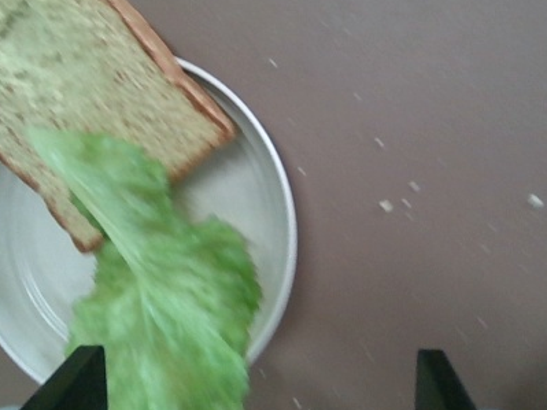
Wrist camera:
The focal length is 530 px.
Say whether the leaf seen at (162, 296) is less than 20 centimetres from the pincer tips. yes
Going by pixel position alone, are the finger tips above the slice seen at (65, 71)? no
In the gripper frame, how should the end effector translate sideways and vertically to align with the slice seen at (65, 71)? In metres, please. 0.109 metres left / 0.096 metres up
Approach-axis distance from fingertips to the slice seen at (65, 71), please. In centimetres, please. 11.9 centimetres
